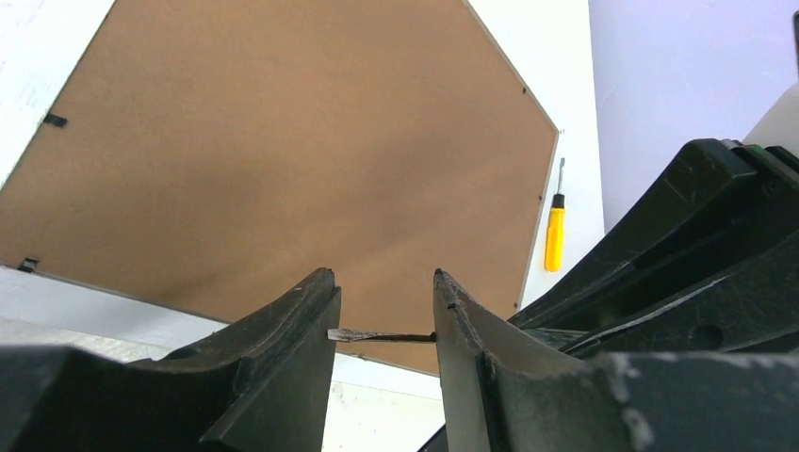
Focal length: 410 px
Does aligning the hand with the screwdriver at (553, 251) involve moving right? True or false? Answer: true
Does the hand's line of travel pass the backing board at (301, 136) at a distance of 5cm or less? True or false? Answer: false
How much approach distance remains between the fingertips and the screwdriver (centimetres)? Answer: Still 22.9cm.
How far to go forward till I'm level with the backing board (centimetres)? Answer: Approx. 11.7cm.
